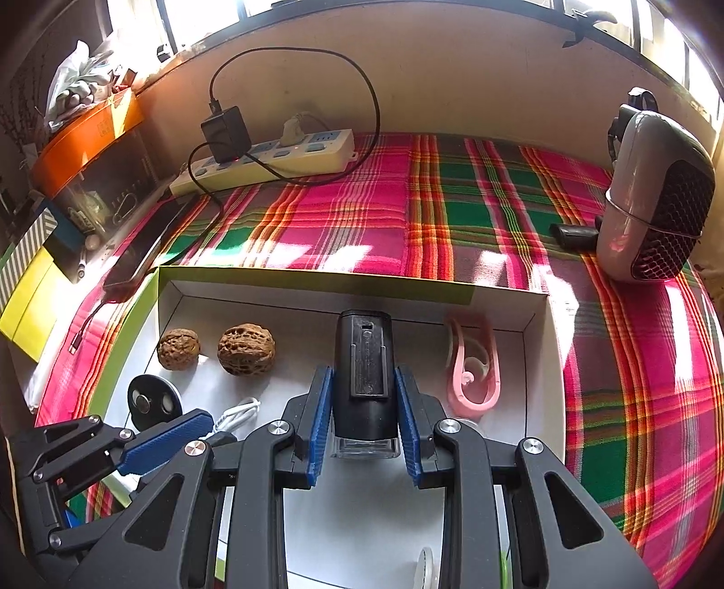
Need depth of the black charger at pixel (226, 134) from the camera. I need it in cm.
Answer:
25.8 cm
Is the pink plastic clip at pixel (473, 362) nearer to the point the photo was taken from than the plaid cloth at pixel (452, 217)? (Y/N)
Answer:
Y
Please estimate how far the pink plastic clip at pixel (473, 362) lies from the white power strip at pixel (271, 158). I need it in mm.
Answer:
284 mm
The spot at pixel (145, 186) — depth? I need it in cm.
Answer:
36.3 cm
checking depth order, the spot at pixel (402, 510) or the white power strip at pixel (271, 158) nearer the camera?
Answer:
the spot at pixel (402, 510)
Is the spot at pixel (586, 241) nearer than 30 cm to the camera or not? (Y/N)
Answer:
Y
